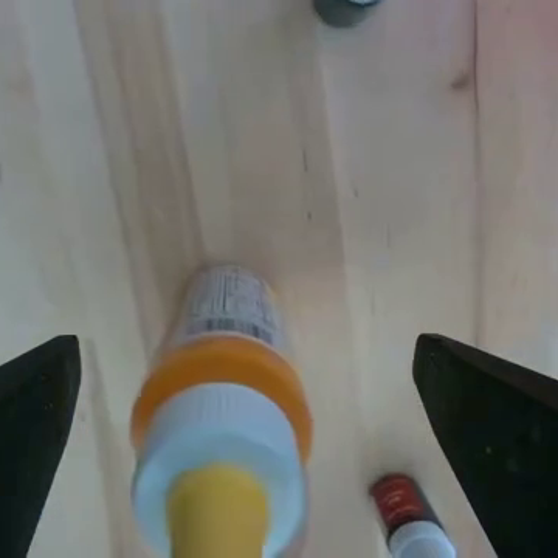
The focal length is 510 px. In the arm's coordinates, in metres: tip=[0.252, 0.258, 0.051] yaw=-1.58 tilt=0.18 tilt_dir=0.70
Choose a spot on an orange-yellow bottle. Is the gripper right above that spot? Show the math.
Orange-yellow bottle: at (219, 419)
Where the gripper would land: (262, 363)
Error right in the image ≈ -0.006 m
Error up in the image ≈ 0.004 m
Image right, in the arm's axes = (cos(yaw), sin(yaw)) = (cos(-1.58), sin(-1.58)) = (-0.009, -1.000)
Image up, in the arm's axes = (-sin(yaw), cos(yaw)) = (1.000, -0.009)
Move = error right × image right + error up × image up = -0.006 × (-0.009, -1.000) + 0.004 × (1.000, -0.009) = (0.004, 0.006) m
Target = tip + move = (0.252, 0.258) + (0.004, 0.006) = (0.256, 0.264) m
Length of the move = √(0.004² + 0.006²) = 0.007 m
Lined up (within 0.02 m)? 0.007 < 0.02, so yes
